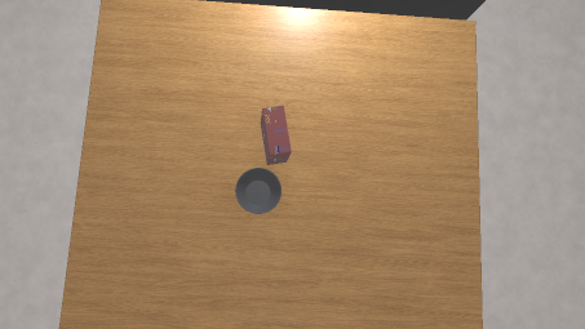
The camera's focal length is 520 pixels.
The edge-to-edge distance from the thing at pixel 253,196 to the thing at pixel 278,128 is 1.6 cm.
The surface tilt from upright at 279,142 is 90 deg.
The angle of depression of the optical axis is 80 deg.
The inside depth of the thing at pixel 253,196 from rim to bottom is 4.6 cm.
